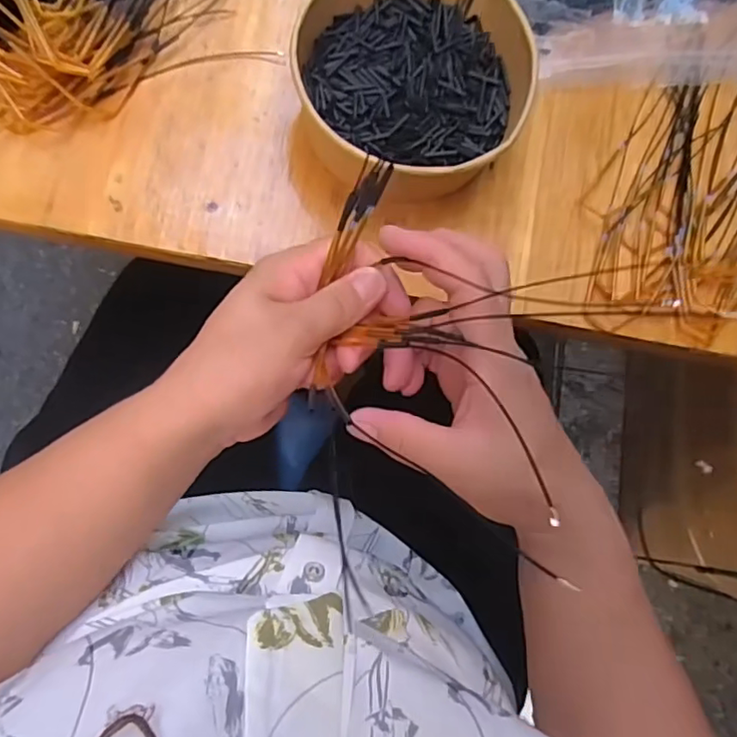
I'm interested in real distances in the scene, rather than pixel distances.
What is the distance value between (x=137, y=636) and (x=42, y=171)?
0.290 metres

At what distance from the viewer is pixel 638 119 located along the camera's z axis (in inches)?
16.88

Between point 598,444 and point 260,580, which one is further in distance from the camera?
point 598,444

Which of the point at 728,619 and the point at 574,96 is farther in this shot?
the point at 728,619

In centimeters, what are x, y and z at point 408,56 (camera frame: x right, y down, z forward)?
(2.3, -19.4, 38.8)

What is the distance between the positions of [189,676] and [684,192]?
0.414 meters

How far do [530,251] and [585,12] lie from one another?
177mm

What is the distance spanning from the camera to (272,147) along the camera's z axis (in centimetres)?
38.2

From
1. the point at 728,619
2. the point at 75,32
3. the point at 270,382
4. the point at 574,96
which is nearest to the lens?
the point at 270,382

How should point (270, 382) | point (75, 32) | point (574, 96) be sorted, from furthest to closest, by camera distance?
point (574, 96) > point (75, 32) > point (270, 382)

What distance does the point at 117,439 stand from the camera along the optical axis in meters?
0.263

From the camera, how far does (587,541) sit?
0.278 m

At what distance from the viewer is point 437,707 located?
20.8cm

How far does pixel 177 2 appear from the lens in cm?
39.2

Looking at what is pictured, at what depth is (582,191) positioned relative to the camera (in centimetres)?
40.8

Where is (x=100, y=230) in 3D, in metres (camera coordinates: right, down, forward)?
(-0.164, -0.083, 0.347)

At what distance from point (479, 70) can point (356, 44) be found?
0.079m

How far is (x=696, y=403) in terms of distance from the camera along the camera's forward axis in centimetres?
79.4

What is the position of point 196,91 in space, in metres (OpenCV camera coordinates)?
(-0.113, -0.177, 0.383)

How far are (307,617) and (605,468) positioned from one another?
2.976ft

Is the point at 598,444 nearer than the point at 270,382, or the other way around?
the point at 270,382

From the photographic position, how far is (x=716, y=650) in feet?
3.253
